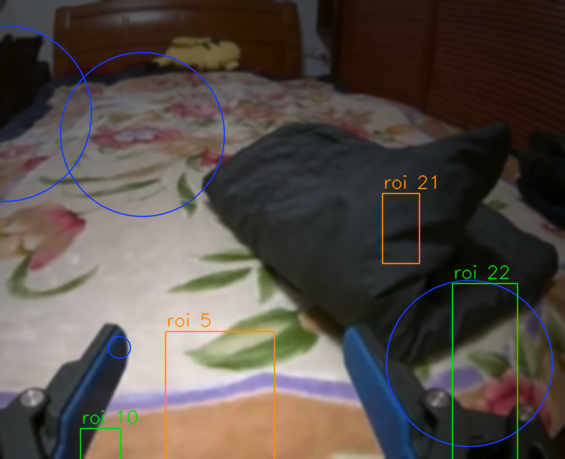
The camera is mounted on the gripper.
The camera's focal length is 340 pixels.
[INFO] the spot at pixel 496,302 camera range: 24.0 cm
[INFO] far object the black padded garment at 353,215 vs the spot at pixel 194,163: The spot at pixel 194,163
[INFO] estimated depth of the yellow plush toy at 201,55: 147.0 cm
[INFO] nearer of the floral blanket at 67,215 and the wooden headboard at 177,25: The floral blanket
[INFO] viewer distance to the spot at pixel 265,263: 32.1 cm
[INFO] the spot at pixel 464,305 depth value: 23.2 cm
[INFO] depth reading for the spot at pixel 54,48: 130.2 cm
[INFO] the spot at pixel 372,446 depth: 15.6 cm
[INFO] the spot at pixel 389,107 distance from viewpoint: 93.8 cm
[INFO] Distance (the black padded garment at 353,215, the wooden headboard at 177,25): 177.4 cm
